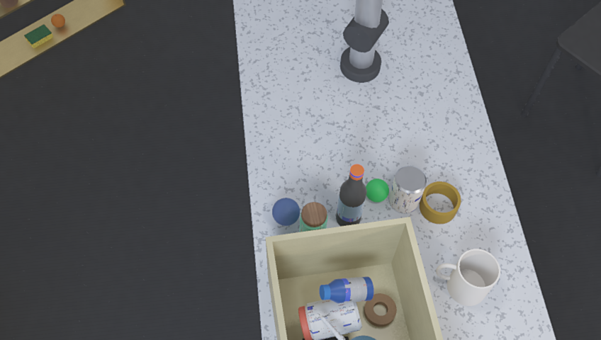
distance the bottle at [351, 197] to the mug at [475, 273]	0.3 meters
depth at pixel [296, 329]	1.5 meters
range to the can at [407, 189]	1.5 meters
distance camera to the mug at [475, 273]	1.5 meters
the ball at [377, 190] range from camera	1.6 meters
